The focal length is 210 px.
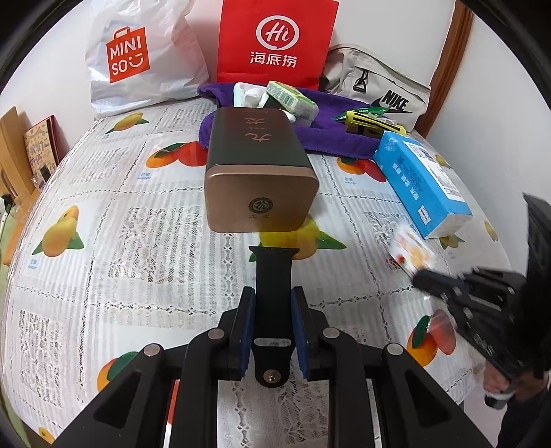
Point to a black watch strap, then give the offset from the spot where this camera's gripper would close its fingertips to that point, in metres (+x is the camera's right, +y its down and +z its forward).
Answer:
(273, 275), offset (0.001, -0.013, -0.003)

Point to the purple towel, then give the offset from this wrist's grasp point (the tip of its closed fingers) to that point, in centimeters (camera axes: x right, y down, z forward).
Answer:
(330,134), offset (7.6, -17.0, 11.3)

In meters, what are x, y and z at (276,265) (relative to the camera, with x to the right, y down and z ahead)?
(0.003, 0.016, 0.131)

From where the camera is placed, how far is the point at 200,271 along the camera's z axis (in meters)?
0.150

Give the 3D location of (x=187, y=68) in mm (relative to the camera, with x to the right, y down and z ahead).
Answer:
(-156, -315, 272)

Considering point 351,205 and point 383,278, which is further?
point 351,205

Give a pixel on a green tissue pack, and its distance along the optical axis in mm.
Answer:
(293, 98), 232 mm

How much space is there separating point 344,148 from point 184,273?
0.251 metres

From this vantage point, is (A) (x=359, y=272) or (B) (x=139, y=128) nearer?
(A) (x=359, y=272)

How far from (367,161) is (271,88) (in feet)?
0.594

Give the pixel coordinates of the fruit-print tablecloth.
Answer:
(102, 213)

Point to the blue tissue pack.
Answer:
(419, 183)

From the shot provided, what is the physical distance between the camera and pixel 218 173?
0.416 ft

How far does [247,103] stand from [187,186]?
0.484ft

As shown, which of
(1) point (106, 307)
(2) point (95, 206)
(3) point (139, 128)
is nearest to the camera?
(1) point (106, 307)

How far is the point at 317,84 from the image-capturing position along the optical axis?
1.235ft

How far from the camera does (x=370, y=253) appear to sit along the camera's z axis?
0.187 metres

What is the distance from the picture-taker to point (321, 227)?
0.642 feet

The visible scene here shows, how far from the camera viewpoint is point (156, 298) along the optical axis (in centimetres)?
13.1

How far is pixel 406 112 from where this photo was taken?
0.412 meters

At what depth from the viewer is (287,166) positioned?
139mm

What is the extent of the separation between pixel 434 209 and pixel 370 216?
0.273ft

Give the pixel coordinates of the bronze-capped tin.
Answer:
(260, 172)
